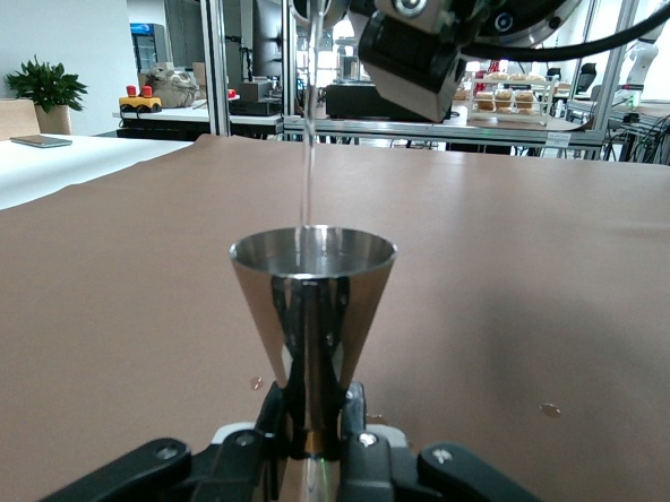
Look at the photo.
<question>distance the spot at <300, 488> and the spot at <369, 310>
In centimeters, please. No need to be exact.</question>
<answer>~6 cm.</answer>
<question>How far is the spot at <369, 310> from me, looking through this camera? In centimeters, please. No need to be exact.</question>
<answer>~12 cm.</answer>
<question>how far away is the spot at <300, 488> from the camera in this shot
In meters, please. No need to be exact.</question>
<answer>~0.13 m.</answer>
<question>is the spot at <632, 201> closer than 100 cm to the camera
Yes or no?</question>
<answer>Yes.</answer>
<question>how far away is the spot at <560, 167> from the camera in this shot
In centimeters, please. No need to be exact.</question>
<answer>~94 cm.</answer>
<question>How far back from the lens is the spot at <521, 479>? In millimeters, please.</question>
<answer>~213 mm.</answer>
